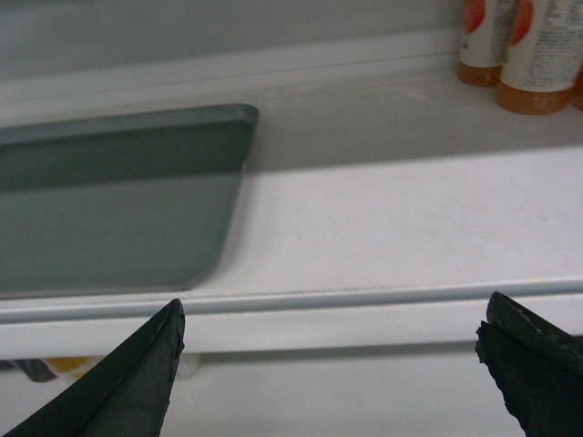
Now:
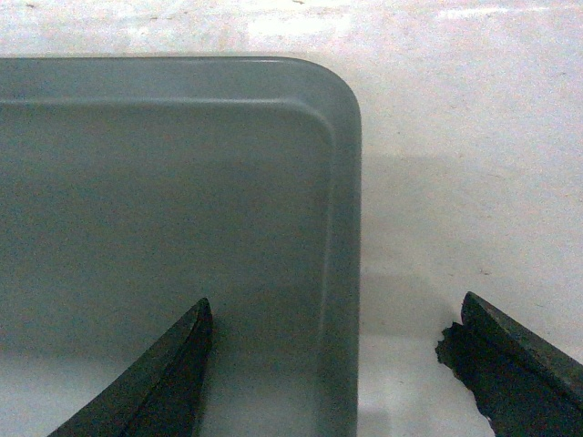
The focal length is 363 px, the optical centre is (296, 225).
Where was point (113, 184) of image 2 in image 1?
[170, 151]
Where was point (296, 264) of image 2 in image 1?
[233, 160]
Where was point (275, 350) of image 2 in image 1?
[226, 175]
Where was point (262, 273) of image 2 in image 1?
[223, 163]
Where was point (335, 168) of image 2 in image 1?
[249, 139]
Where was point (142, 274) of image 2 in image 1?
[183, 168]
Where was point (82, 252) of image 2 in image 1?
[162, 165]
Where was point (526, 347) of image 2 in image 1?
on the gripper
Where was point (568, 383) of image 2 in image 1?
on the gripper
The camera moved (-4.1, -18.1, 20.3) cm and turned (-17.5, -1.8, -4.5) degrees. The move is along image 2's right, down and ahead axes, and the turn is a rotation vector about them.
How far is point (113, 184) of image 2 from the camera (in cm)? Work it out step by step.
In image 1: (170, 151)
Lens distortion: small
With the camera's turn undone = (170, 151) rotated by (17.5, 1.8, 4.5) degrees = (180, 14)
Parallax in y = 14 - 184 = -170 px
Pixels from centre = 14 - 225 = -211 px
Depth = (focal length * move down - pixels from centre * move ahead) / parallax = (363 * (-18.1) - (-211) * 20.3) / (-170) = (-6570.3 - (-4283.3)) / (-170) = -2287 / (-170) = 13.5 cm
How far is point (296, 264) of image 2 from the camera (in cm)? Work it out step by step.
In image 1: (233, 160)
Lens distortion: small
With the camera's turn undone = (233, 160) rotated by (17.5, 1.8, 4.5) degrees = (249, 31)
Parallax in y = 31 - 264 = -233 px
Pixels from centre = 31 - 225 = -194 px
Depth = (focal length * move down - pixels from centre * move ahead) / parallax = (363 * (-18.1) - (-194) * 20.3) / (-233) = (-6570.3 - (-3938.2)) / (-233) = -2632.1 / (-233) = 11.3 cm
